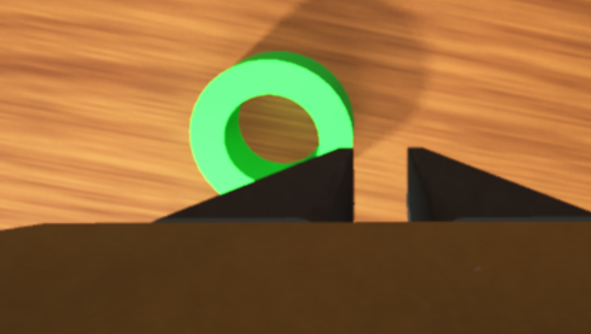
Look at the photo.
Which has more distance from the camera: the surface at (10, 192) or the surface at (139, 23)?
It would be the surface at (10, 192).
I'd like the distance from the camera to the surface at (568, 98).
Approximately 158 mm.
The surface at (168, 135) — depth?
About 187 mm from the camera.
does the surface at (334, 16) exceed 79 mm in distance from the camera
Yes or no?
yes
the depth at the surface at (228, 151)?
166 mm.
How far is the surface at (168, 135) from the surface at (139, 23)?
Roughly 42 mm.
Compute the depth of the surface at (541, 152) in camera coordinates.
I'd say 167 mm.
